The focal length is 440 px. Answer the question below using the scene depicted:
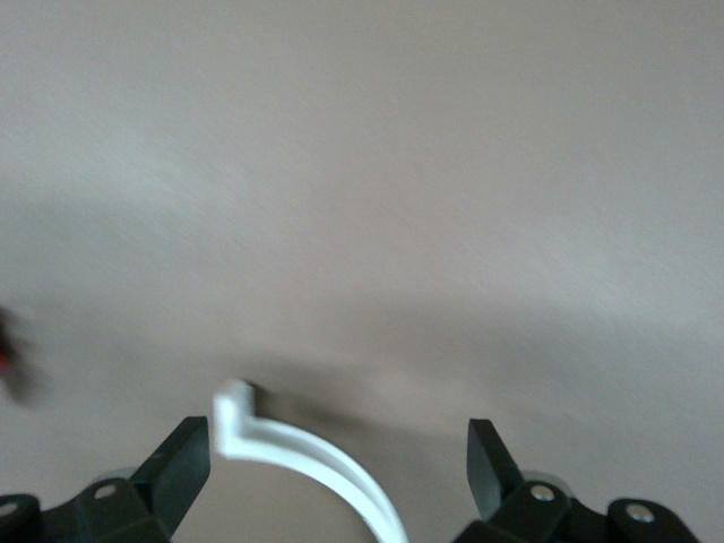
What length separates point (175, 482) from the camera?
12.5cm

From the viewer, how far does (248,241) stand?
8.16 inches

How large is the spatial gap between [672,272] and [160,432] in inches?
10.27

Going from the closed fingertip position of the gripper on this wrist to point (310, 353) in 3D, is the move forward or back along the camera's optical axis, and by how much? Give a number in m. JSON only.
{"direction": "forward", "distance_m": 0.046}

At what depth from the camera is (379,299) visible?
21.0 centimetres

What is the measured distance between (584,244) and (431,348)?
89mm

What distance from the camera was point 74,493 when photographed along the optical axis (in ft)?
0.689

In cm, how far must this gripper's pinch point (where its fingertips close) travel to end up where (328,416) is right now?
4.8

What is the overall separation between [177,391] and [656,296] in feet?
0.779

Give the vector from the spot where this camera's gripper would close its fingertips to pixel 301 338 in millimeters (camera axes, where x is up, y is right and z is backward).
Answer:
(32, -20, -45)

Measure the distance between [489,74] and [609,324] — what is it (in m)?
0.134

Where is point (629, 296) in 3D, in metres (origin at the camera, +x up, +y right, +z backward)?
(-0.010, 0.129, -0.213)

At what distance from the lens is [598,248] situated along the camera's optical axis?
0.211 meters

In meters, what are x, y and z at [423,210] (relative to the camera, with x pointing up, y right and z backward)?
(0.031, 0.028, -0.209)

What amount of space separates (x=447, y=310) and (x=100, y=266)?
16.6 cm

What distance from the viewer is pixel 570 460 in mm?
215

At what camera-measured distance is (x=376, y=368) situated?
0.692 ft

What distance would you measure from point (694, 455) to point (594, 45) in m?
0.207

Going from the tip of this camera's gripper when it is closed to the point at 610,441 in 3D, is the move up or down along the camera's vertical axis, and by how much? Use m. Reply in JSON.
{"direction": "down", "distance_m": 0.020}

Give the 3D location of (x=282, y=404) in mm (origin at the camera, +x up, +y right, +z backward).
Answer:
(-62, -40, -210)

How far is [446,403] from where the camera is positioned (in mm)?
213

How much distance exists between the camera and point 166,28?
0.202 metres
